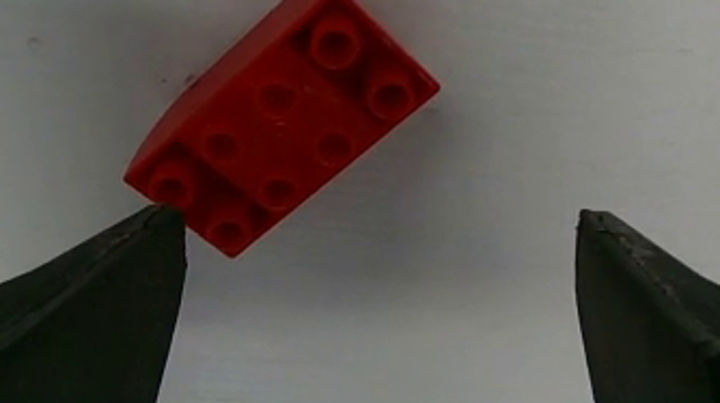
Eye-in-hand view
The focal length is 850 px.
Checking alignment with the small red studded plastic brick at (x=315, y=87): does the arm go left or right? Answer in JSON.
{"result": "left"}
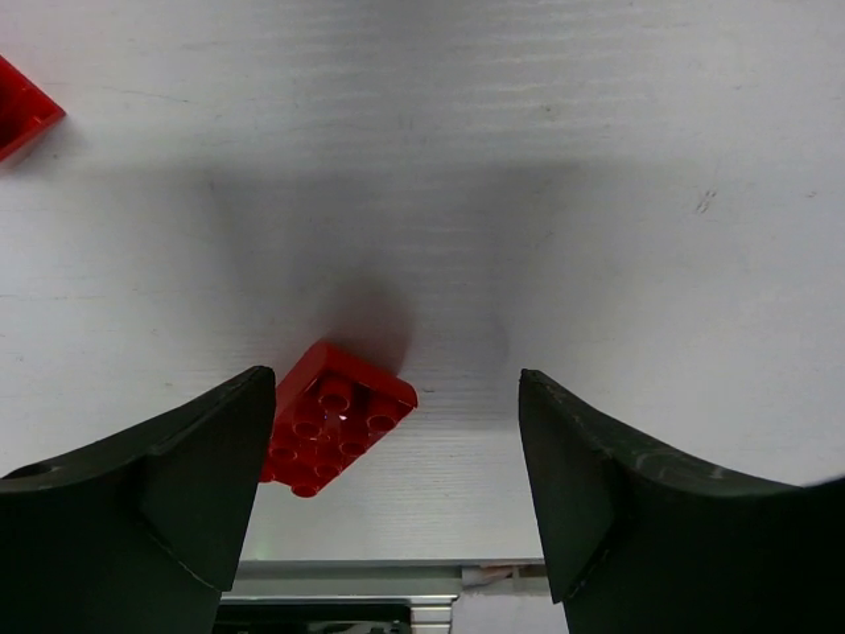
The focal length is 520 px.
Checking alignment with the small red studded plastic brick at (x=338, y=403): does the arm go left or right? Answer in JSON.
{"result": "left"}
